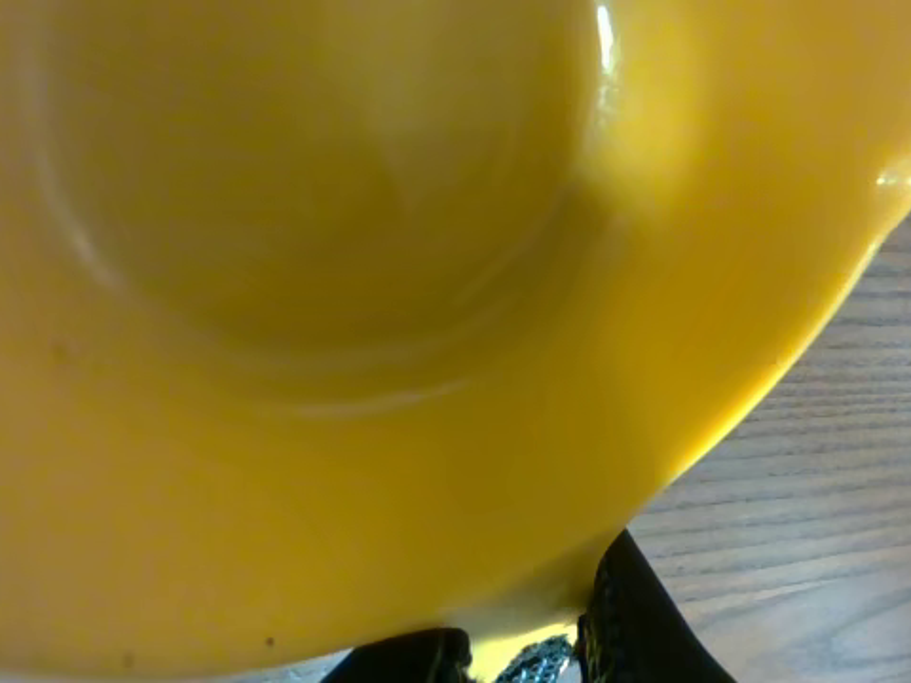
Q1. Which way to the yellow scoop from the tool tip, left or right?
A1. Left.

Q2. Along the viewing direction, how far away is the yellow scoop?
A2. 65 mm.

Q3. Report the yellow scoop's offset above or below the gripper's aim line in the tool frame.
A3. Up: 51 mm.

